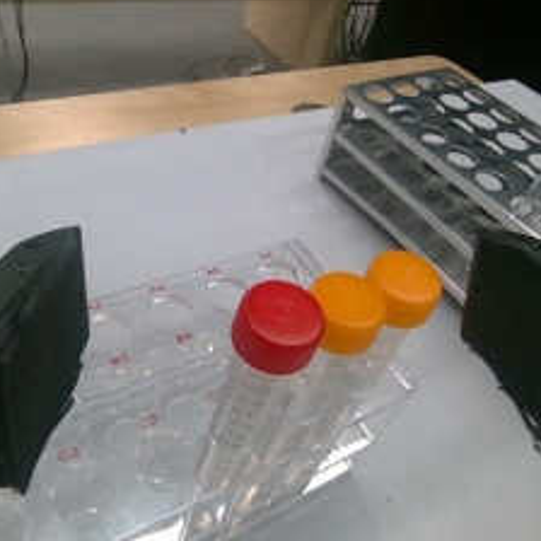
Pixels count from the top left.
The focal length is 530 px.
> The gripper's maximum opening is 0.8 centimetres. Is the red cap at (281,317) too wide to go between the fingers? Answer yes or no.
yes
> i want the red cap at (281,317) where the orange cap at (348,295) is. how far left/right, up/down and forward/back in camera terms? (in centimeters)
right: 1.9 centimetres, up: 0.4 centimetres and forward: 1.5 centimetres
